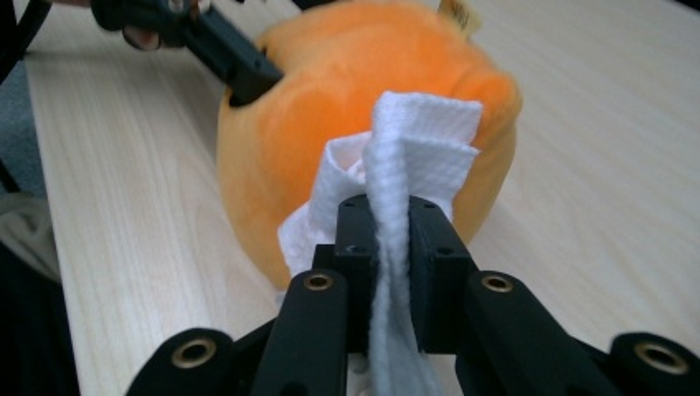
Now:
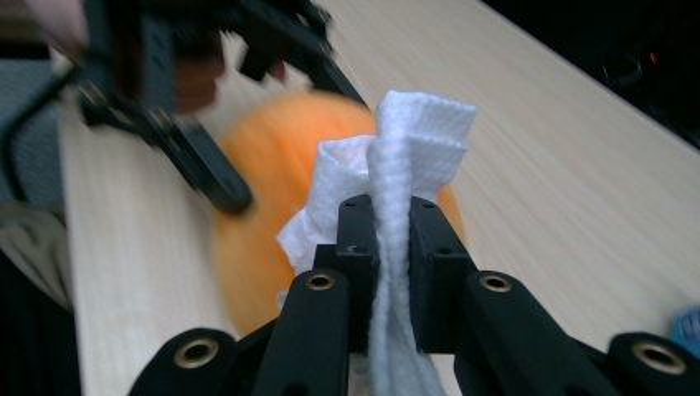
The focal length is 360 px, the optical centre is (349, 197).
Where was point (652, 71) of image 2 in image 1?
out of view
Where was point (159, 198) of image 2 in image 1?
[146, 160]
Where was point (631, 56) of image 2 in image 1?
out of view
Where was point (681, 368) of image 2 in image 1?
on the gripper
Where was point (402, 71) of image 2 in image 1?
out of view
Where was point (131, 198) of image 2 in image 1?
[115, 163]
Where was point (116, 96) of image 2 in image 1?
moved
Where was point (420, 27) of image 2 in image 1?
out of view
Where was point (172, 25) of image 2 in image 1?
out of view
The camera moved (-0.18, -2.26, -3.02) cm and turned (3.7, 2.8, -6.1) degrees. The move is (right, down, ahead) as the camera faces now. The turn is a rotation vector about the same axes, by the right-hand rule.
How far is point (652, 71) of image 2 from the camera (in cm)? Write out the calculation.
Match in image 1: out of view, so can't triangulate
Depth: about 147.9 cm
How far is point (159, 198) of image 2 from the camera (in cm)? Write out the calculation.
Match in image 1: (146, 160)
Lens distortion: small
Without the rotation = (146, 160) rotated by (-3.7, -2.8, 6.1) degrees = (128, 160)
Disparity in y = 160 - 198 = -38 px
Pixels from centre = 160 - 197 = -37 px
Depth = (focal length * move down - pixels from centre * move ahead) / disparity = (360 * (-2.26) - (-37) * (-3.02)) / (-38) = (-813.6 - 111.74) / (-38) = -925.34 / (-38) = 24.4 cm
